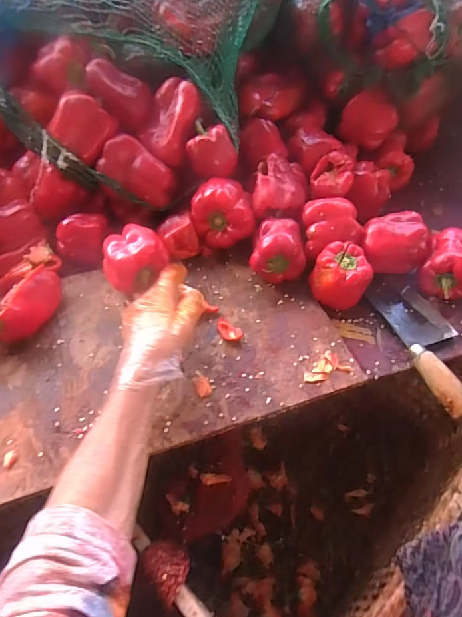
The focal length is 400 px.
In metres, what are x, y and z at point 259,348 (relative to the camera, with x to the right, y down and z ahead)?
(0.038, 0.052, 0.524)

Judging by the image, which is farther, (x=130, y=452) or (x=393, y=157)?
(x=393, y=157)

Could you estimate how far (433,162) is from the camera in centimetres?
79.2

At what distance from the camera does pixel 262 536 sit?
0.697m

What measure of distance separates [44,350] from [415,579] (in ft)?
1.616

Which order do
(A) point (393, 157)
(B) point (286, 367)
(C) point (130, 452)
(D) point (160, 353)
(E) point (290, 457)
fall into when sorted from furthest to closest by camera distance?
(E) point (290, 457), (A) point (393, 157), (B) point (286, 367), (D) point (160, 353), (C) point (130, 452)

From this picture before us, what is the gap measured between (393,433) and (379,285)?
37.5cm

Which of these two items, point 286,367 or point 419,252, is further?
point 419,252

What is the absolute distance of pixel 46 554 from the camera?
0.261 m

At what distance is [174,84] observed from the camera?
604 mm

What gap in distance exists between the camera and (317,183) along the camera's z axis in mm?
615

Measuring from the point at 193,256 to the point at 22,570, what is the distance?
438 mm

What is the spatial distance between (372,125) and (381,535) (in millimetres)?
712

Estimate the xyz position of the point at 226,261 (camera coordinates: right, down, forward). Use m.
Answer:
(-0.008, -0.072, 0.616)

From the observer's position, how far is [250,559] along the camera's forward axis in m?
0.670

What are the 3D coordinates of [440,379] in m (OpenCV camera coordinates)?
(0.250, 0.085, 0.480)

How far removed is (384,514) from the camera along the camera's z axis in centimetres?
71.9

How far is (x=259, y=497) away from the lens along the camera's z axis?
730 mm

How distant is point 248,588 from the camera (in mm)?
642

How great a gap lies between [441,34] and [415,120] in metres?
0.146

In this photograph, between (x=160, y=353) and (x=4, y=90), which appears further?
(x=4, y=90)

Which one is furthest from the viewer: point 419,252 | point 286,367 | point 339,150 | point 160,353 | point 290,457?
point 290,457

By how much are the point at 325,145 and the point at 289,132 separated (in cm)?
8.9
